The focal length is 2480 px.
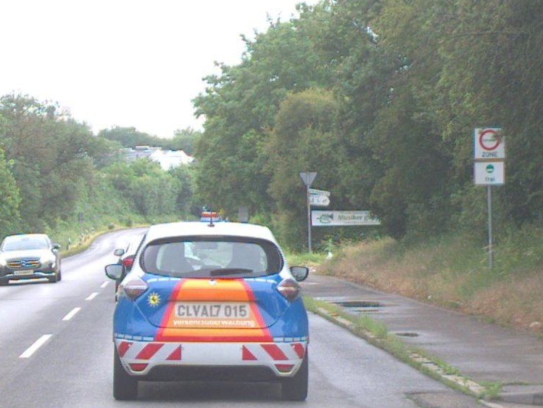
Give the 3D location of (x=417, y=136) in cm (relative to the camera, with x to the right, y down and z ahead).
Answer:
(340, -155, 5824)

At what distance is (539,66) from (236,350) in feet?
56.8

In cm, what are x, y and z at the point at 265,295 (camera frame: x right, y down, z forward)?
(-5, 74, 2047)

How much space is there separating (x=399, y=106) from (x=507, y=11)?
24.6 m

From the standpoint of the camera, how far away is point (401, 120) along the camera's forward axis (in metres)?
58.8

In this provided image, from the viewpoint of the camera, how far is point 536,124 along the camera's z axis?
40.4 metres

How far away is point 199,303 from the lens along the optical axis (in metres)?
20.4

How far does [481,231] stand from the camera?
186ft

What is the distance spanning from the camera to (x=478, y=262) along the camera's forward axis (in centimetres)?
4968

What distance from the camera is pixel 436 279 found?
5080cm

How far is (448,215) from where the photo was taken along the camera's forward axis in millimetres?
58199

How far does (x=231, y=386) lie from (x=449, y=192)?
39.4 m

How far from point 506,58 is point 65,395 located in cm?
1700

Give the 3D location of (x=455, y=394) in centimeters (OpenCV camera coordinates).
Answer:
(171, 175, 2310)

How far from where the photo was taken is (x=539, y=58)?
37520 mm

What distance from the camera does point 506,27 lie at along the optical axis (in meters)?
38.1
